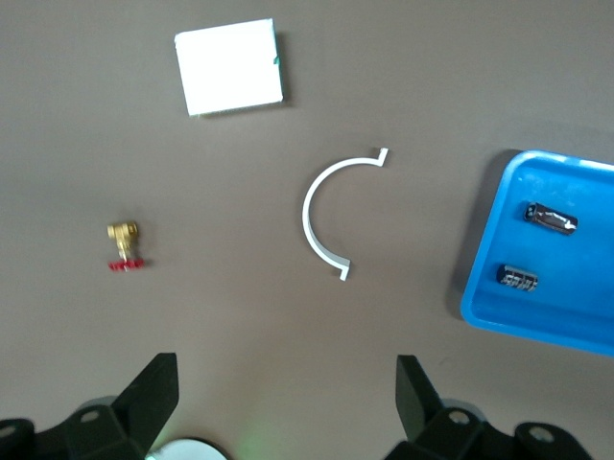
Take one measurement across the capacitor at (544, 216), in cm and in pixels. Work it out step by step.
Actual span ≈ 6.9 cm
Edge pixels: (526, 209), (576, 228)
Span in pixels = sqrt((576 - 526)^2 + (228 - 209)^2) = 53 px
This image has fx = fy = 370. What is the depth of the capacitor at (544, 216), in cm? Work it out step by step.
Distance = focal length * actual span / span in pixels = 370 * 6.9 / 53 = 48.2 cm
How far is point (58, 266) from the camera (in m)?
0.612
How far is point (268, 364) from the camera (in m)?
0.626
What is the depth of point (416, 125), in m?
0.515
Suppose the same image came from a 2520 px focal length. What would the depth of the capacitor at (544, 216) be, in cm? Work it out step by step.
Distance = focal length * actual span / span in pixels = 2520 * 6.9 / 53 = 328.1 cm
